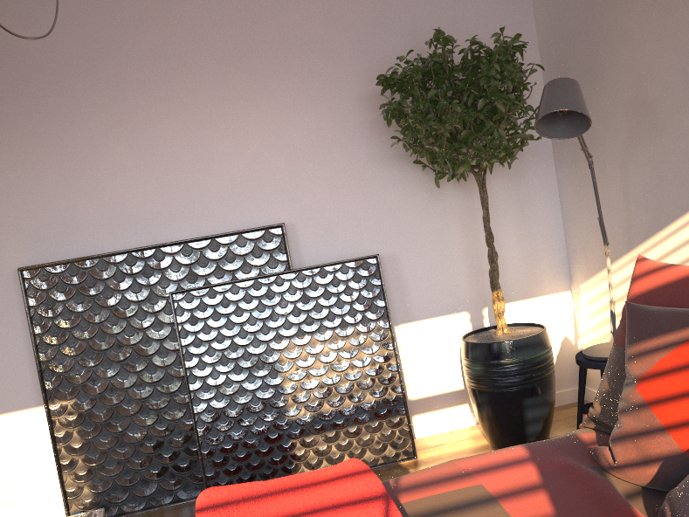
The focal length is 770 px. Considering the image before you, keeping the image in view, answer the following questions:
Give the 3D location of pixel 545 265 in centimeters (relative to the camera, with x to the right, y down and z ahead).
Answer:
(109, 4, 416)

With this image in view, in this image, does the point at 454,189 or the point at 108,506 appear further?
the point at 454,189

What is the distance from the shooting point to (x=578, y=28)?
365 cm

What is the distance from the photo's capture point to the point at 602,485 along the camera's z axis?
72.1 inches

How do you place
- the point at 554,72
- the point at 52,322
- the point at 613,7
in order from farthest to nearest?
the point at 554,72, the point at 52,322, the point at 613,7

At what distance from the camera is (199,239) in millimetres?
3732

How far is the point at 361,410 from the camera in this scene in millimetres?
3752

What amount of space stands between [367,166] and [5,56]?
1772mm

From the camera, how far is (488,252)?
3.71 metres

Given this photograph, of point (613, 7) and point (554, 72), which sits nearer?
point (613, 7)

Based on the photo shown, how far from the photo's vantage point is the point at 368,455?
3.74m

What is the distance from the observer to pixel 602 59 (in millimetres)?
3491

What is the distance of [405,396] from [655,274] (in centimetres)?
167

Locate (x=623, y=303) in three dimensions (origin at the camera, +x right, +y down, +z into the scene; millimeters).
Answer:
(1337, 216, 3677)

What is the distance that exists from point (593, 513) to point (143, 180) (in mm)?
2708

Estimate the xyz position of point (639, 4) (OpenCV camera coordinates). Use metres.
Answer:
(1.20, -1.03, 3.14)

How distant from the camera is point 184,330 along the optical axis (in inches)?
144

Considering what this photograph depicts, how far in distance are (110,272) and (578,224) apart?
235cm

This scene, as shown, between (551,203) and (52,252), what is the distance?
255 cm

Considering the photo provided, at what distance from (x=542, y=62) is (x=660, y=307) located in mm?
2255

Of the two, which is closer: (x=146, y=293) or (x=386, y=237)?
(x=146, y=293)

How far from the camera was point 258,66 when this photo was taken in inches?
151

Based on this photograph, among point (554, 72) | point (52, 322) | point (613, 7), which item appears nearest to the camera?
point (613, 7)
